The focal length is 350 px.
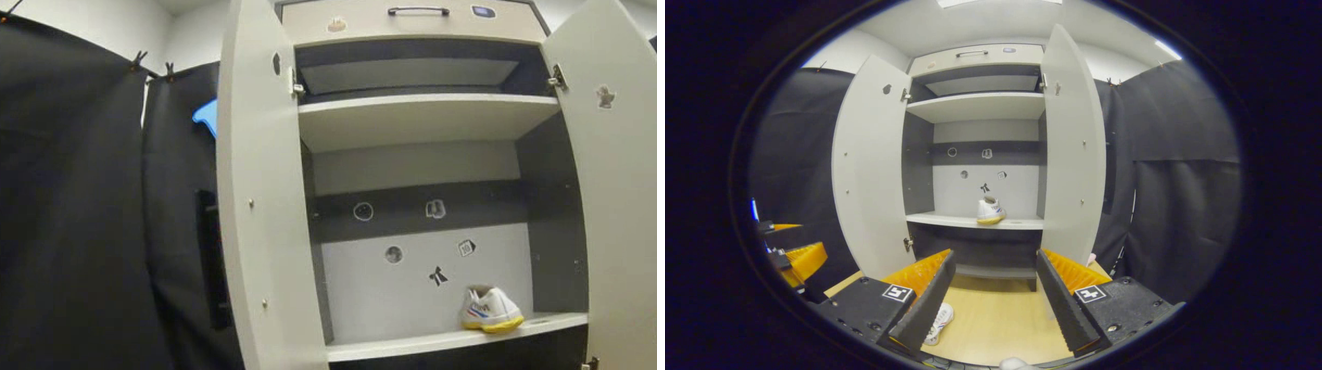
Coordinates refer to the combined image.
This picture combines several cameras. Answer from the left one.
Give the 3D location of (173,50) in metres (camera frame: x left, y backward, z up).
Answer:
(0.892, -1.715, 0.926)

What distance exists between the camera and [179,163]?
1085mm

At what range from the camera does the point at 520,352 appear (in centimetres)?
60.7

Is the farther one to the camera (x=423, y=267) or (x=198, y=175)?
(x=198, y=175)

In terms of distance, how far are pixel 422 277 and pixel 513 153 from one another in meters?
0.403

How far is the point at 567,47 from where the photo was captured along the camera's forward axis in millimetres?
441

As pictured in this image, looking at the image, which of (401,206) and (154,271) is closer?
(401,206)

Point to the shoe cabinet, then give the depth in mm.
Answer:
(438,174), 749 mm

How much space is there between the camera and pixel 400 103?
54.8 cm

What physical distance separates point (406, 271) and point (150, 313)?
30.08 inches

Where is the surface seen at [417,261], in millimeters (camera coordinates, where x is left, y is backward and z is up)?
(-190, -706, -184)

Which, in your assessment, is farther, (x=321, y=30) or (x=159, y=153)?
(x=159, y=153)

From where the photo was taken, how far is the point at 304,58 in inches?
23.79

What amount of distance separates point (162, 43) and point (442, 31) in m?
1.798

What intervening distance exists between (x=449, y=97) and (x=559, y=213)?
1.034 feet

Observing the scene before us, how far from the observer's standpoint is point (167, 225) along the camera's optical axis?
1.022 meters

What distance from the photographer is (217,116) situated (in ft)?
0.912

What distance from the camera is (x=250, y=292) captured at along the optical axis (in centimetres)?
25.4
